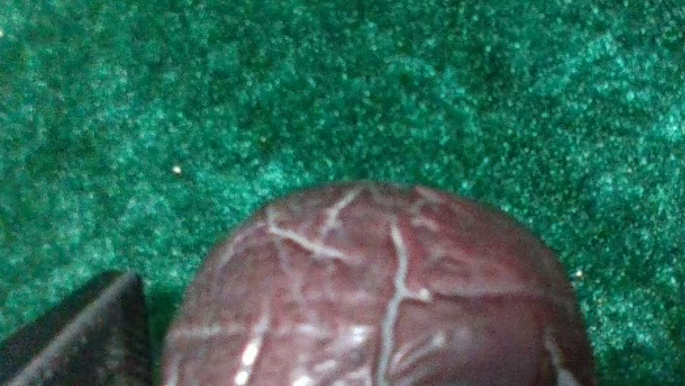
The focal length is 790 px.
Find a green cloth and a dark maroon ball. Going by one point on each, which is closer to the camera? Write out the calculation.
Green cloth: at (558, 18), depth ~ 12.6 cm
Dark maroon ball: at (364, 306), depth ~ 8.2 cm
Depths: 8.2 < 12.6
Closer: dark maroon ball
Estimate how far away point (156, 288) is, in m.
0.13
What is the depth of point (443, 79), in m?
0.13
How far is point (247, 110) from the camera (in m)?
0.13
